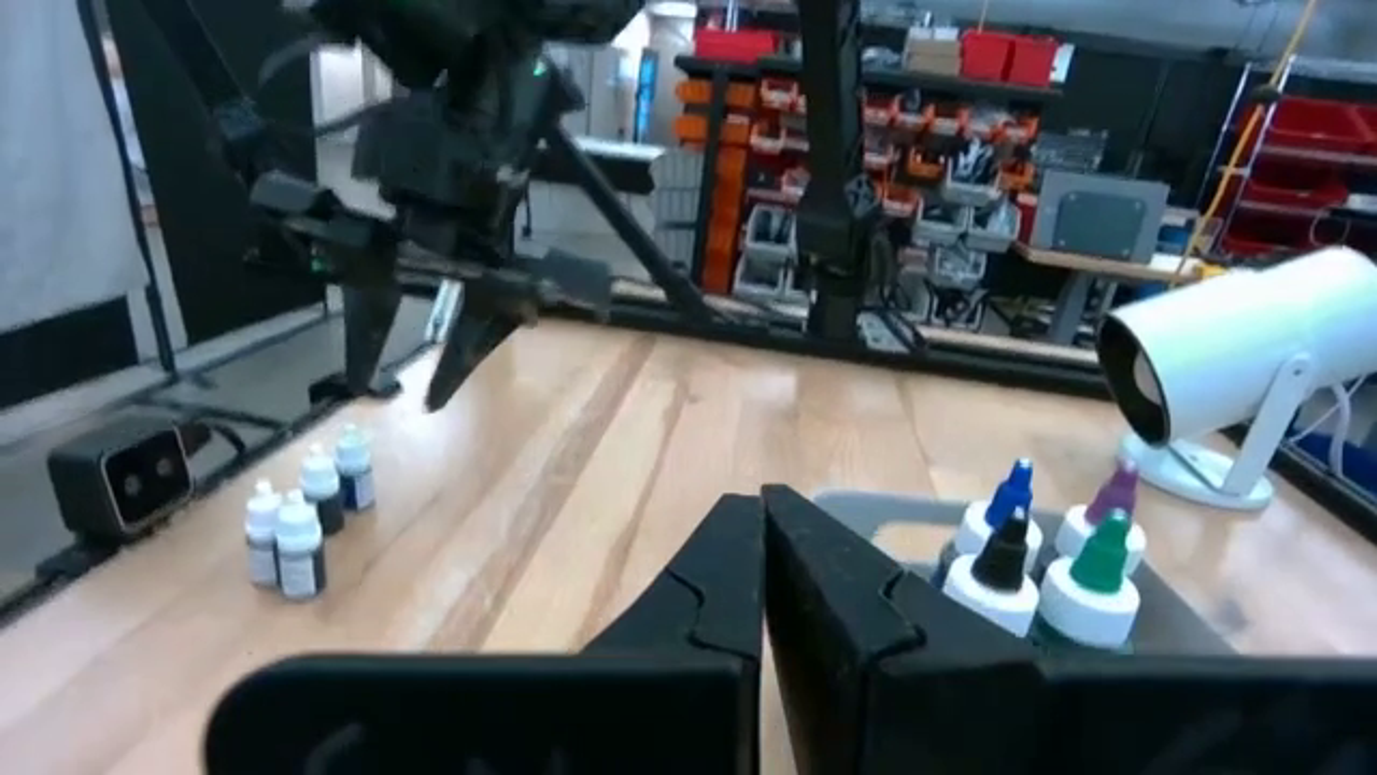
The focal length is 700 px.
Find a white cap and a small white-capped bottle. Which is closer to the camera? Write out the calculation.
White cap: pixel (317, 466), depth ≈ 34.6 cm
Small white-capped bottle: pixel (297, 524), depth ≈ 30.5 cm
Compare the depths: 30.5 < 34.6
Answer: small white-capped bottle
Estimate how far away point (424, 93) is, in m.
0.339
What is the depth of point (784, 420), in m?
0.559
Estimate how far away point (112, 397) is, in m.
2.199
